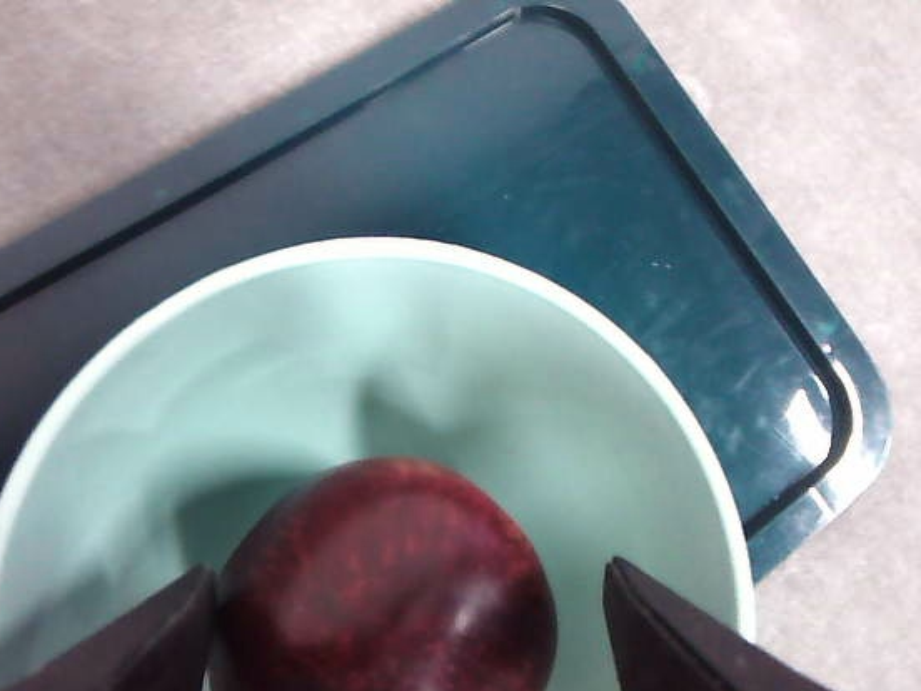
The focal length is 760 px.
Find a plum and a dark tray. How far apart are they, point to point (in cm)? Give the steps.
Plum: at (384, 628), depth ≈ 10.4 cm
Dark tray: at (669, 182), depth ≈ 20.5 cm
Difference across the image ≈ 11.6 cm
Depth difference = 20.5 - 10.4 = 10.1 cm
Straight-line distance = √(difference across the image² + depth difference²) = √(11.6² + 10.1²) = 15.4 cm
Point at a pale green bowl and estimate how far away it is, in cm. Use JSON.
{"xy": [583, 386], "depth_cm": 14.4}
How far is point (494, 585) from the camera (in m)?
0.110
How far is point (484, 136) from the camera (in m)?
0.198
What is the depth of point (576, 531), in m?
0.158
